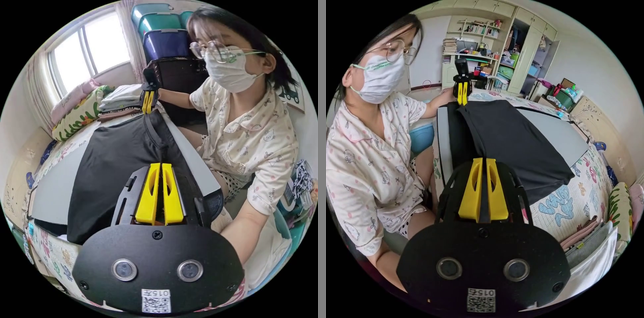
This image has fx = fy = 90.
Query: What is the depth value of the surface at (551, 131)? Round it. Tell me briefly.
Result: Somewhere near 47 cm.
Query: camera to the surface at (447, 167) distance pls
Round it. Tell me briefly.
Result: 21 cm or so.
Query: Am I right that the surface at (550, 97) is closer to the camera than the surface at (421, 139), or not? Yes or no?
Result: No.
